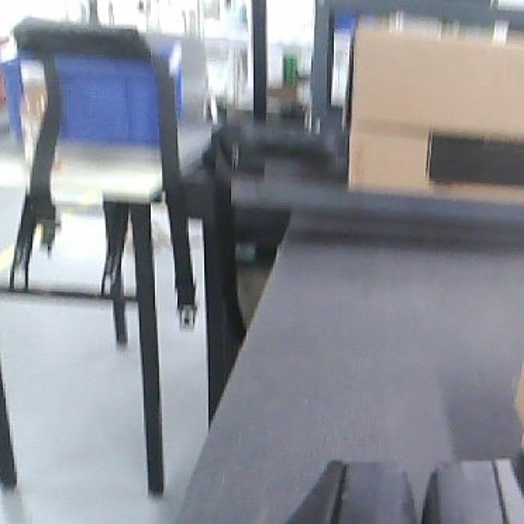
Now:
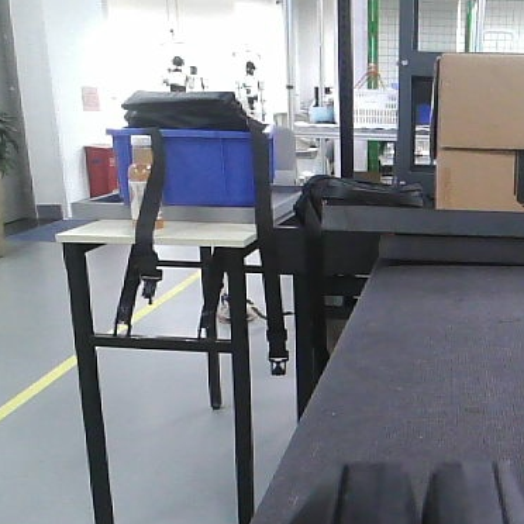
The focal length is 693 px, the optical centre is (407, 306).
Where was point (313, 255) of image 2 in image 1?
[223, 211]
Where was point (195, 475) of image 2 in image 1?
[100, 415]
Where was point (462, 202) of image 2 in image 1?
[375, 175]
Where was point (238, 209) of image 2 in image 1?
[143, 146]
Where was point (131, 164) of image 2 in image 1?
[23, 100]
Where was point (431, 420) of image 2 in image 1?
[332, 444]
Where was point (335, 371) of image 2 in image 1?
[242, 380]
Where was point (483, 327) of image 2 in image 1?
[388, 325]
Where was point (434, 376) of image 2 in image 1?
[338, 388]
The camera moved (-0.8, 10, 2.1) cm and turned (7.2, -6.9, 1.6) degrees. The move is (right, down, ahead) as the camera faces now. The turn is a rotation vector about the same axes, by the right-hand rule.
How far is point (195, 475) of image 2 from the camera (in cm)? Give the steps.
Same point in image 1: (100, 415)
Lens distortion: small
With the camera's turn undone = (100, 415) rotated by (-7.2, 6.9, -1.6) degrees = (192, 507)
Parallax in y = 507 - 475 = 32 px
Pixels from centre = 507 - 306 = 201 px
Depth = (focal length * move down - pixels from centre * move ahead) / parallax = (693 * 10 - 201 * 2.1) / 32 = (6930 - 422.1) / 32 = 6507.9 / 32 = 203.4 cm
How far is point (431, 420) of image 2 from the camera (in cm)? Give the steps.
Same point in image 1: (332, 444)
Lens distortion: small
With the camera's turn undone = (332, 444) rotated by (-7.2, 6.9, -1.6) degrees = (420, 537)
Parallax in y = 537 - 420 = 117 px
Pixels from centre = 537 - 306 = 231 px
Depth = (focal length * move down - pixels from centre * move ahead) / parallax = (693 * 10 - 231 * 2.1) / 117 = (6930 - 485.1) / 117 = 6444.9 / 117 = 55.1 cm
